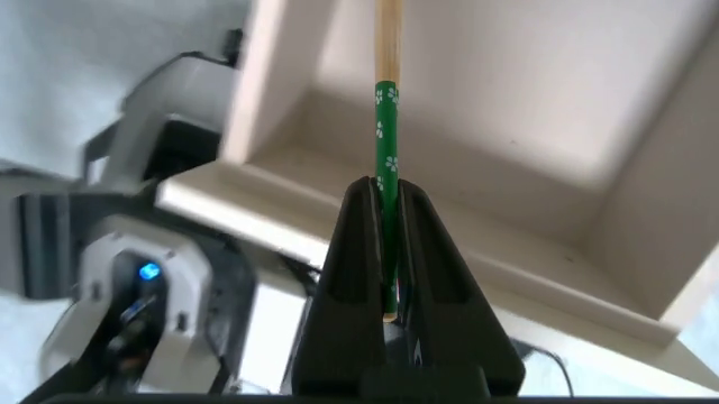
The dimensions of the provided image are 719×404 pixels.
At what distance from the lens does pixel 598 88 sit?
338 millimetres

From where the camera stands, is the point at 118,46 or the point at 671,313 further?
the point at 118,46

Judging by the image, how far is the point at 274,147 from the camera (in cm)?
34.0

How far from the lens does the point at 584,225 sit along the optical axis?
37.6cm

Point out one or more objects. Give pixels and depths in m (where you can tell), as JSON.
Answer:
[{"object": "wooden chopstick", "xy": [387, 101]}, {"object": "open drawer", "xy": [507, 91], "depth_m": 0.354}]

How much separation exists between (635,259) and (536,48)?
0.204 meters

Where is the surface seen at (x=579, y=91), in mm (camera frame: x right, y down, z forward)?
(210, -104, 343)

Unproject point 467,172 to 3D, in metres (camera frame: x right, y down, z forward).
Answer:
(0.116, -0.030, 0.382)

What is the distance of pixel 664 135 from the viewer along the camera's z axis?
1.026 feet

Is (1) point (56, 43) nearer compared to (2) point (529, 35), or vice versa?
(2) point (529, 35)

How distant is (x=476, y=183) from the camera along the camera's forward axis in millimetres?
384

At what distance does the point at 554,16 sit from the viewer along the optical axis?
0.330 meters

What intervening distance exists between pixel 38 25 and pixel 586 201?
3.543 ft

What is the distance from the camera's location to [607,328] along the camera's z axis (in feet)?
0.844

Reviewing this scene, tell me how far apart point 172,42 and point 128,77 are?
13.4 centimetres

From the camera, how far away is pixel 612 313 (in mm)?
260

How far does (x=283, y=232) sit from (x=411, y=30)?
0.768 feet
